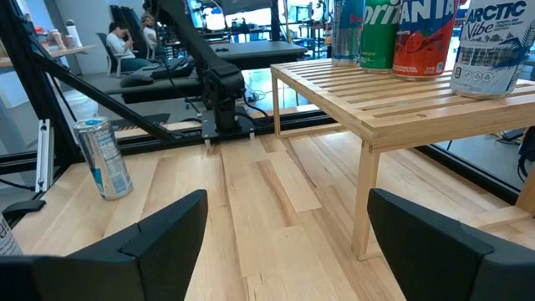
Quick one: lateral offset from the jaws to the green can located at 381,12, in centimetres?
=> 15.7 cm right, approximately.
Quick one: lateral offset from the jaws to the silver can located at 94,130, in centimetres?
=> 27.0 cm left, approximately.
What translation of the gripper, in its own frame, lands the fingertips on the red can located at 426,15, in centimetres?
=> Move the gripper 18.7 cm right, 9.7 cm up and 27.0 cm forward.
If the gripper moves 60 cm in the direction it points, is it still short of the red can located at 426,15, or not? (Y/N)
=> N
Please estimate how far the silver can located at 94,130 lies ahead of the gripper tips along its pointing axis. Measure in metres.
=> 0.296 m from the fingertips.
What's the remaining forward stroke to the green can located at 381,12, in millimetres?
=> Roughly 337 mm.
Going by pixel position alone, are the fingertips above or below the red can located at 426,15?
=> In the image, the fingertips are below the red can located at 426,15.
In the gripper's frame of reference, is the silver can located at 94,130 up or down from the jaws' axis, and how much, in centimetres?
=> You'd move 5.8 cm down.
